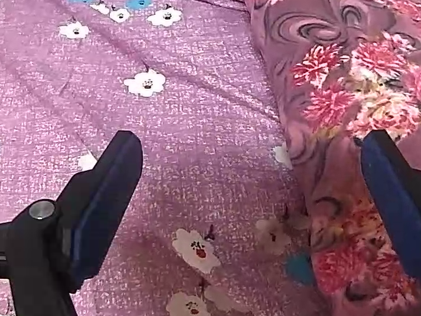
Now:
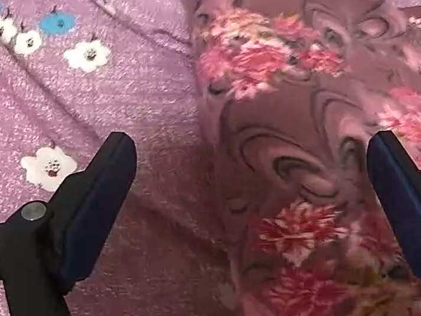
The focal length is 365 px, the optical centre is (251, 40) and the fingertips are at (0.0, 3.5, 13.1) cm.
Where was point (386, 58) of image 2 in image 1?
out of view
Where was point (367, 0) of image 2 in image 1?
out of view
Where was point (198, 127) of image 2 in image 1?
[252, 46]
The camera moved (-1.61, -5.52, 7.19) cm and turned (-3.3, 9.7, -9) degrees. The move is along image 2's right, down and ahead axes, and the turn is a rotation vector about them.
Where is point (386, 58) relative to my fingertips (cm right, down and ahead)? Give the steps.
In image 1: out of view, so can't triangulate
Depth by eye: about 18.4 cm
Right of the camera: about 7.1 cm
Down from the camera: about 1.0 cm
Offset = (right, down, depth) - fingertips = (7.1, 1.0, 18.4) - (0.0, 3.5, 13.1) = (7.1, -2.5, 5.3) cm
Would the fingertips close on that exact spot? no
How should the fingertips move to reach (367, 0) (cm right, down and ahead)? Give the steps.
In image 1: out of view, so can't triangulate
Depth by eye: about 20.6 cm
Right of the camera: about 6.8 cm
Down from the camera: about -2.4 cm
Offset = (right, down, depth) - fingertips = (6.8, -2.4, 20.6) - (0.0, 3.5, 13.1) = (6.8, -5.9, 7.5) cm
Would the fingertips close on that exact spot? no
